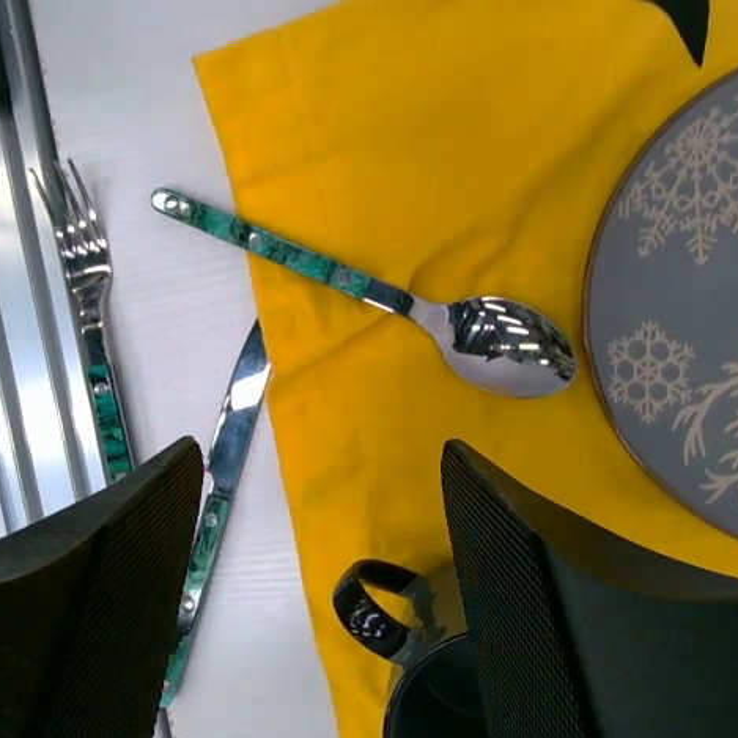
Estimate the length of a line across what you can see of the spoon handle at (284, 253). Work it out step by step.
Physical size: about 13.7 cm
Edge pixels: (152, 195), (410, 308)
Size in pixels = sqrt((410 - 152)^2 + (308 - 195)^2) = 282 px
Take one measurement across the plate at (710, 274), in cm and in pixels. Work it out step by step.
Physical size: about 17.8 cm
Edge pixels: (708, 90), (708, 520)
Size in pixels = 520 - 90 = 430 px
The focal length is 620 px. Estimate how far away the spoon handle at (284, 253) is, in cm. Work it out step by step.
Depth = focal length * physical size / size in pixels = 620 * 13.7 / 282 = 30.1 cm
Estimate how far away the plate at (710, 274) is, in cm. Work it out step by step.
Depth = focal length * physical size / size in pixels = 620 * 17.8 / 430 = 25.7 cm
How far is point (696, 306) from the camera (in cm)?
26.6
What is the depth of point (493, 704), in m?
0.10
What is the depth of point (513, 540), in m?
0.09
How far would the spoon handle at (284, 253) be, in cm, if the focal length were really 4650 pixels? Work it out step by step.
Depth = focal length * physical size / size in pixels = 4650 * 13.7 / 282 = 225.9 cm
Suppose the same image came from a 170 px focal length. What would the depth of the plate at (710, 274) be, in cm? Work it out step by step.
Depth = focal length * physical size / size in pixels = 170 * 17.8 / 430 = 7.0 cm
